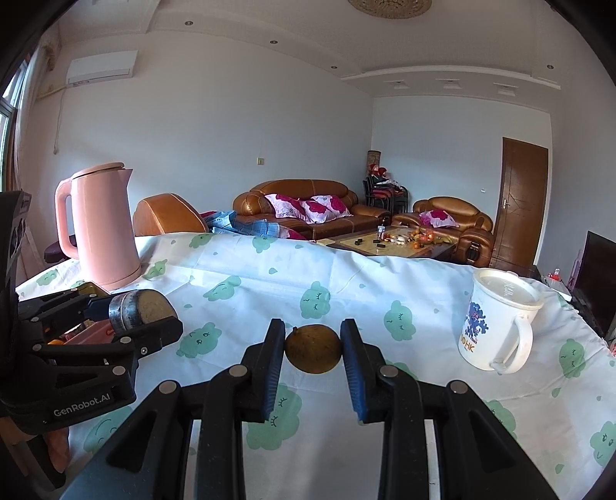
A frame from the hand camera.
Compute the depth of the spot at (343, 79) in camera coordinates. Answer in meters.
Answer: Approx. 3.164 m
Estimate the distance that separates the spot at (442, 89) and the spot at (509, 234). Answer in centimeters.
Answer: Approx. 268.1 cm
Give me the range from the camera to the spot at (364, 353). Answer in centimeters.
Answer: Approx. 9.0 cm
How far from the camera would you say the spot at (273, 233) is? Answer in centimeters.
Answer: Approx. 160.1 cm
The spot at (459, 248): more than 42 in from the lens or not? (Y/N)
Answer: Y
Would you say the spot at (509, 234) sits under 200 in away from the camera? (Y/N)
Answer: Y
